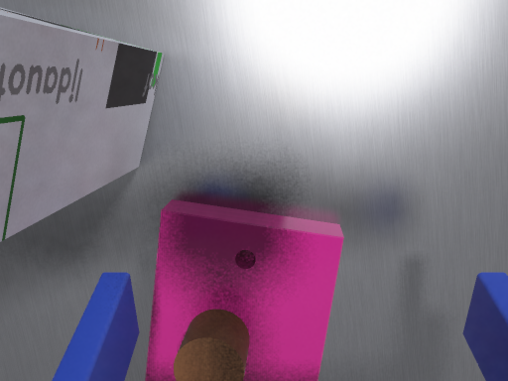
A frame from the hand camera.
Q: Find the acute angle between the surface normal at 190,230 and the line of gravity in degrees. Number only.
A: 0
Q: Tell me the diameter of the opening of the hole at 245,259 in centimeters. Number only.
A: 0.8
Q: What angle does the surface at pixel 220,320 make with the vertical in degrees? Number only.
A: 0
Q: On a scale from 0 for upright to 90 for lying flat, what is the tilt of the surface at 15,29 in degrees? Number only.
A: 0
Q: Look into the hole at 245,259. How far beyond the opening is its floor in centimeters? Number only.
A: 0.8
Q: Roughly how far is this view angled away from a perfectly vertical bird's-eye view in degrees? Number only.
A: 13
